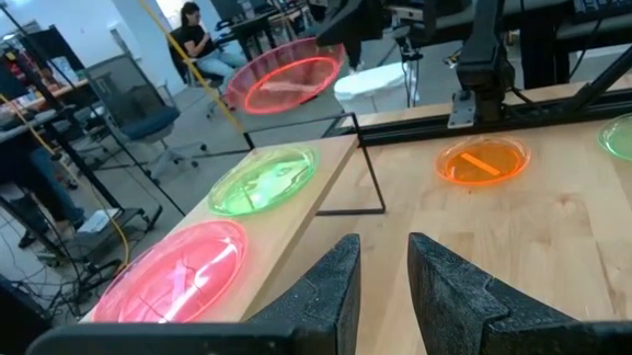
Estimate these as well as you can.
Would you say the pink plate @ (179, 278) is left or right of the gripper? Left.
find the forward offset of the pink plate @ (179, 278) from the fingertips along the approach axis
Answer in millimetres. Approximately 207 millimetres.
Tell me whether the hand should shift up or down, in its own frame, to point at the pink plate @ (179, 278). Down.
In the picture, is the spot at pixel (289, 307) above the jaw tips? No.
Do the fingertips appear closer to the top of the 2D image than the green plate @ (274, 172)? No.
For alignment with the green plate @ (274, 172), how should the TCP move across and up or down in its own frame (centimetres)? 12.1 centimetres to the left and 8.8 centimetres down.
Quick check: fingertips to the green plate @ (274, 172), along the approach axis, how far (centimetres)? Approximately 37.3 centimetres.
